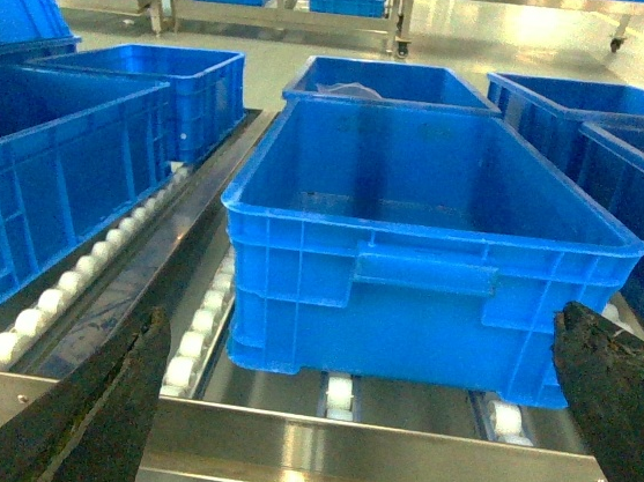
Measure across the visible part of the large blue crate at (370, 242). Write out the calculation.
True span ≈ 29.8 cm
Edge pixels: (229, 224), (627, 276)
Span in the image = √((627 − 229)² + (276 − 224)²) = 401 px
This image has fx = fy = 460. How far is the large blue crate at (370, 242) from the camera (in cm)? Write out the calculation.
Depth = focal length × true span ÷ span in the image = 460 × 29.8 ÷ 401 = 34.2 cm
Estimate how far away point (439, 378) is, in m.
0.407
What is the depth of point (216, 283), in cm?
54.8
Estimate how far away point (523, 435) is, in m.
0.392
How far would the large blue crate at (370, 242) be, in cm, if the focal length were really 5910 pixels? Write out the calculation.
Depth = focal length × true span ÷ span in the image = 5910 × 29.8 ÷ 401 = 439.2 cm
